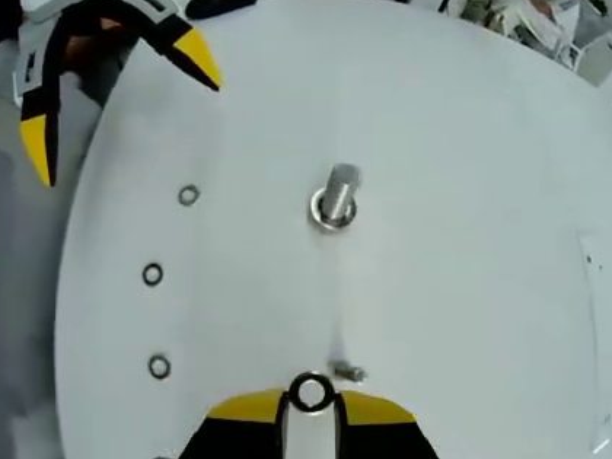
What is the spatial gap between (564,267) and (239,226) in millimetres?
350

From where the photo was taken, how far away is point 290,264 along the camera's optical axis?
0.232 meters

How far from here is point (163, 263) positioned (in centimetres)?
22.4

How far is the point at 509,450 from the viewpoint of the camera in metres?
0.183

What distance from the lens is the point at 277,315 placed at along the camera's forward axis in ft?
0.712

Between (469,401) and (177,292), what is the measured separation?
0.254 meters

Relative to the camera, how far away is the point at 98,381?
18.2cm

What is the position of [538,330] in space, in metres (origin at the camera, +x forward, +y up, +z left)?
(0.229, -0.092, -0.230)

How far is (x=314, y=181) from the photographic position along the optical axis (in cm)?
26.2

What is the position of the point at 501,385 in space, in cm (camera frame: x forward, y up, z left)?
(20.7, -13.3, -17.5)

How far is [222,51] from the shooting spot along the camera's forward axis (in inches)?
12.84

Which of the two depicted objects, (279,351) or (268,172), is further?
(268,172)

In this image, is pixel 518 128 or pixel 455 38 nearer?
pixel 518 128

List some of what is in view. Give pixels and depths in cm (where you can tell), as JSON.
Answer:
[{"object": "small bolt", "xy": [350, 373], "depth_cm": 16.1}, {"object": "washer", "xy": [314, 395]}, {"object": "large bolt", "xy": [335, 197], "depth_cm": 20.5}]

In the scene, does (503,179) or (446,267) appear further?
(503,179)

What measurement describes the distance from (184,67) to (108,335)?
0.210m

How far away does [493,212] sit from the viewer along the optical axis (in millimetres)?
272

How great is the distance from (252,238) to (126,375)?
0.149 metres
